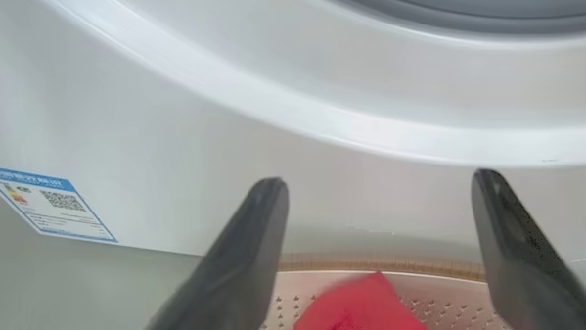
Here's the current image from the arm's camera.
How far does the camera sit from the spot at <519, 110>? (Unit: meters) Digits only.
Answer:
0.228
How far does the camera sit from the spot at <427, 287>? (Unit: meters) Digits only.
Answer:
0.316
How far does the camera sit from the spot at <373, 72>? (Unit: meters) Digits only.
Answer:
0.227
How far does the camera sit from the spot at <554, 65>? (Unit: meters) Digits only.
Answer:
0.200
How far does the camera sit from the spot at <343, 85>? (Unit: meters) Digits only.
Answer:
0.238
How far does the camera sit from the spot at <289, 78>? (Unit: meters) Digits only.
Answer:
0.239
